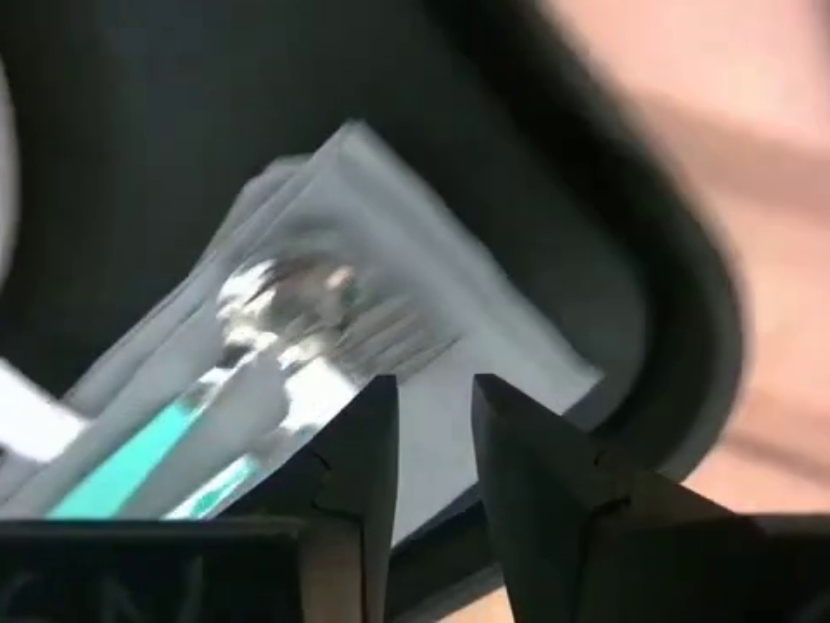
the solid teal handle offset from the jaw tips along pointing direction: 8.5 cm
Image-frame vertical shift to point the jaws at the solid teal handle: Down
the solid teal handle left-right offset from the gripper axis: Left: 12.9 cm
